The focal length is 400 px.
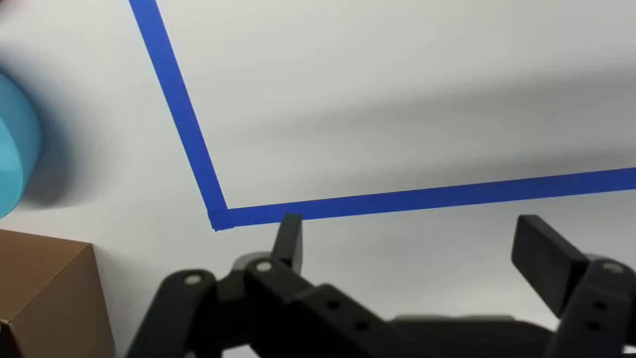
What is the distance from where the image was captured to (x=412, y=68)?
323 mm

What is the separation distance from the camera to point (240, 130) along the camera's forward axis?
0.36 metres

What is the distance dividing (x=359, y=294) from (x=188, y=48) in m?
0.30

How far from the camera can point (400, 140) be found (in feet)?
1.15

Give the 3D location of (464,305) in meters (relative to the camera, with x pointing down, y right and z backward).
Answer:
(0.136, 0.158, -0.421)

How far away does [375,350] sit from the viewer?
0.247ft

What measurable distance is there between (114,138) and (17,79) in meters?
0.10

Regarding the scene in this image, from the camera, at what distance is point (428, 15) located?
1.000 feet

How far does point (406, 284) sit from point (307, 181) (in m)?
0.16

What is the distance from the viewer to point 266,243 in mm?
414

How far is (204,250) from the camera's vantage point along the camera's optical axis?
0.43 meters

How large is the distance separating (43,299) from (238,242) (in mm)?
190

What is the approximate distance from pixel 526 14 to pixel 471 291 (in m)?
0.27

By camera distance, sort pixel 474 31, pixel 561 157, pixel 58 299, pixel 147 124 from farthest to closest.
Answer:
pixel 58 299 > pixel 147 124 > pixel 561 157 > pixel 474 31

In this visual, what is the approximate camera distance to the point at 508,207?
1.185 feet

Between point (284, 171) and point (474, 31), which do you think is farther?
point (284, 171)

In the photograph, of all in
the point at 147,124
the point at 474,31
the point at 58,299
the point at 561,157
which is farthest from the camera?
the point at 58,299

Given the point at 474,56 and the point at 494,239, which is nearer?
the point at 474,56

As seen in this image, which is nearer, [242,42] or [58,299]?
[242,42]

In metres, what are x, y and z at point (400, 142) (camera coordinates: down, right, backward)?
(-0.032, 0.073, -0.350)

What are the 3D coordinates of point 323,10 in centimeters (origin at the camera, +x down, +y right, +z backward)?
(-13.1, 0.5, -31.1)

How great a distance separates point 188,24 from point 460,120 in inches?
9.41

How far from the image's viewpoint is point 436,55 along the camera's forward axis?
1.037 ft
